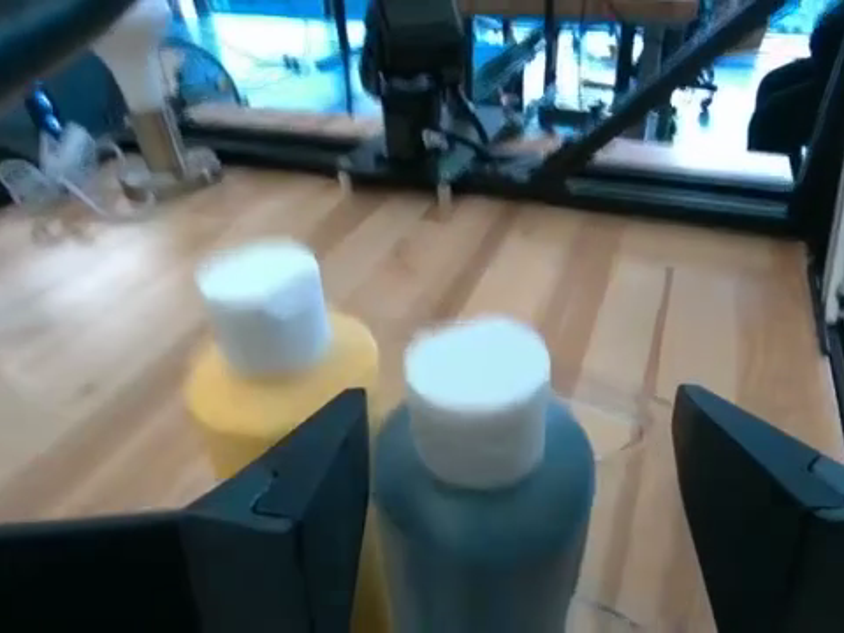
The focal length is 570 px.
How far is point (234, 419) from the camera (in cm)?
13.5
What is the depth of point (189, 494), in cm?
28.4
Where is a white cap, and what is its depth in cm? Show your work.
Location: (259, 280)
Edge pixels: (250, 246), (284, 372)
Size in the image = sqrt((284 - 250)^2 + (372 - 246)^2) = 131 px
Physical size: about 3.2 cm
Distance = focal length * physical size / size in the image = 570 * 3.2 / 131 = 13.9 cm
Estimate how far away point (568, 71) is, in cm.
323.6
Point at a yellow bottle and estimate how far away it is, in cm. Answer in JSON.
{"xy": [291, 352], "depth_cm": 13.4}
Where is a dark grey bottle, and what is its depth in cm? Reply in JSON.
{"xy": [486, 533], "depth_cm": 9.9}
